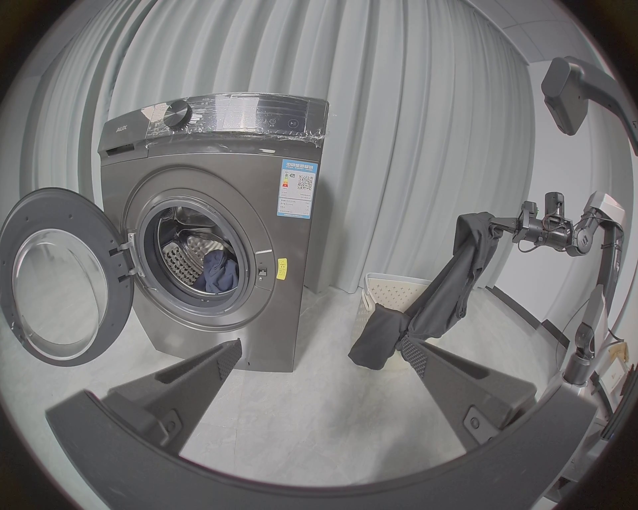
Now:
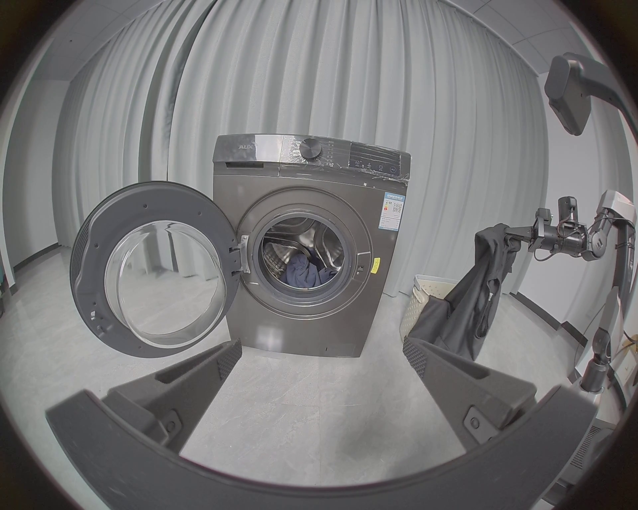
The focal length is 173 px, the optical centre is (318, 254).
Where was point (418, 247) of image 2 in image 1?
[379, 237]
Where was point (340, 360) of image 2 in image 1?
[270, 374]
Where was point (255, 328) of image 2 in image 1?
[168, 336]
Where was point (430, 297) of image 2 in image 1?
[376, 305]
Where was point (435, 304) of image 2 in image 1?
[382, 315]
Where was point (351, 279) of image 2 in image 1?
[252, 286]
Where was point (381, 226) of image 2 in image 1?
[281, 212]
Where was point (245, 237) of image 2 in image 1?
[131, 235]
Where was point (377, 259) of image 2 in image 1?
[282, 260]
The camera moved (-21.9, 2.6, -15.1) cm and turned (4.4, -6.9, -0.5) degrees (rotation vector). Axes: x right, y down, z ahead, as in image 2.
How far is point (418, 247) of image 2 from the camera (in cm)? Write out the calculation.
In image 1: (379, 237)
Lens distortion: too large to triangulate
Depth by eye ≈ 114.9 cm
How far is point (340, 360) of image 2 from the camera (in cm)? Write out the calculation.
In image 1: (270, 374)
Lens distortion: too large to triangulate
Depth by eye ≈ 70.6 cm
